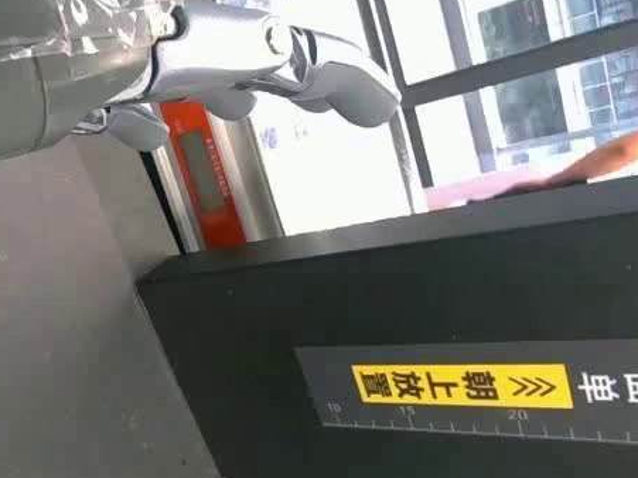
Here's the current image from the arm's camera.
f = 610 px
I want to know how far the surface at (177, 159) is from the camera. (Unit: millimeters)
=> Around 394mm
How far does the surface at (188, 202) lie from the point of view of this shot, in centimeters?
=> Around 39.8cm
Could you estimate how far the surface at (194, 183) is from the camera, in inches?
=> Around 15.7in
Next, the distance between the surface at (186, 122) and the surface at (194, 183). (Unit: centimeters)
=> Around 4.0cm
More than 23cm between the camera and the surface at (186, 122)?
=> Yes
